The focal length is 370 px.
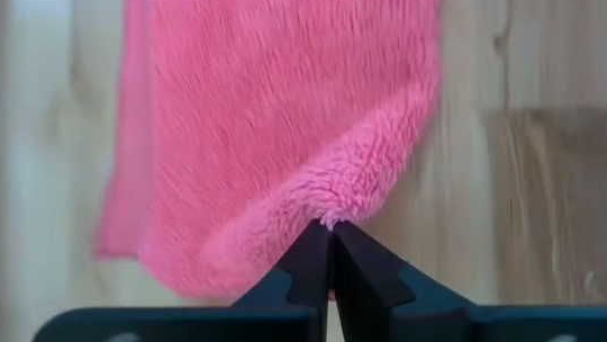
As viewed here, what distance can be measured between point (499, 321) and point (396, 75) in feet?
0.392

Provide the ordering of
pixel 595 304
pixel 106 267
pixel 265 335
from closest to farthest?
pixel 265 335, pixel 595 304, pixel 106 267

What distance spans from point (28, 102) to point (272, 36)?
180mm

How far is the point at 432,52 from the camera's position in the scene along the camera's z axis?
137mm

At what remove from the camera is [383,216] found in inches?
5.67

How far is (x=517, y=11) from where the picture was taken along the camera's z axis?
0.415ft

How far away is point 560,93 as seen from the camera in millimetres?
122

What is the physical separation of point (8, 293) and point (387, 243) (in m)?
0.259

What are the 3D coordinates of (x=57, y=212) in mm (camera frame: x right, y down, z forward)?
(-152, 25, 219)

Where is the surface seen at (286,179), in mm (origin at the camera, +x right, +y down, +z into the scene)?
(-8, 4, 158)

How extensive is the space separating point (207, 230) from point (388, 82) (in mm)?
105

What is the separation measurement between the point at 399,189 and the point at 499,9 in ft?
0.238

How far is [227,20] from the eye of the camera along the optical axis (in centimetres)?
16.9

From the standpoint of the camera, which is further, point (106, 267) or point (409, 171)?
point (106, 267)

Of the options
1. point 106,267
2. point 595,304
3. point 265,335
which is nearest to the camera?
point 265,335

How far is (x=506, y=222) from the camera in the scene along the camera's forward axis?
12.8cm

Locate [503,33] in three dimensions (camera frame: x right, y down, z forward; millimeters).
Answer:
(70, -48, 128)

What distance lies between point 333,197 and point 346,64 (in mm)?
55

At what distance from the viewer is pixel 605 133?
0.385ft

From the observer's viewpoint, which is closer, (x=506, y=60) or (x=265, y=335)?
(x=265, y=335)

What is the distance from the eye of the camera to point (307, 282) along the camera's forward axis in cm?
6.6

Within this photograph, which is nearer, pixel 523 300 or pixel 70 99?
pixel 523 300

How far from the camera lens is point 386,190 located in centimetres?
14.2
